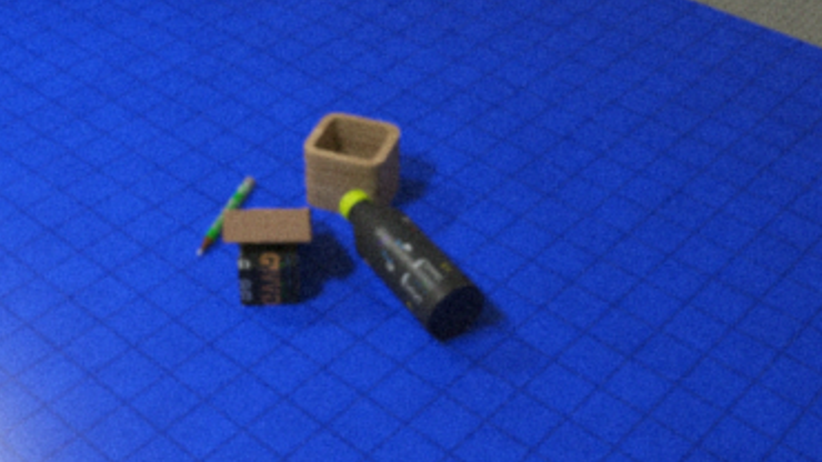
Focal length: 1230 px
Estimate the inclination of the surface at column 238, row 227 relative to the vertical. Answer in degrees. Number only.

38

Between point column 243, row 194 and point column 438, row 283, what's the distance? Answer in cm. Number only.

25.8

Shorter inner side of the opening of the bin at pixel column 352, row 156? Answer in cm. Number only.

5.5

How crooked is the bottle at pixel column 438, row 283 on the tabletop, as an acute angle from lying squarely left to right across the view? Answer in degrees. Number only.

58

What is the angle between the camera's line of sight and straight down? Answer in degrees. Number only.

51

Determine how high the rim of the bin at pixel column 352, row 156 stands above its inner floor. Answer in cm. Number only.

5.5

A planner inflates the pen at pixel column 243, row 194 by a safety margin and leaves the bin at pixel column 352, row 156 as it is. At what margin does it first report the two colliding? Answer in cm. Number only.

5.3

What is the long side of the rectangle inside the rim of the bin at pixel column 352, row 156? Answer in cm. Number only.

6.2

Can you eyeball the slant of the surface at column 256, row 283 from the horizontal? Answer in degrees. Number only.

90

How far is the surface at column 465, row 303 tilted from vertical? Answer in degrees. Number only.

0

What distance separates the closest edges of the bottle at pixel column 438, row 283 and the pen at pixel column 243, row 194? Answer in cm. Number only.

10.5

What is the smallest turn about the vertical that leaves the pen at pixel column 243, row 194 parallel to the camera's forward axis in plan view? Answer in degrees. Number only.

17

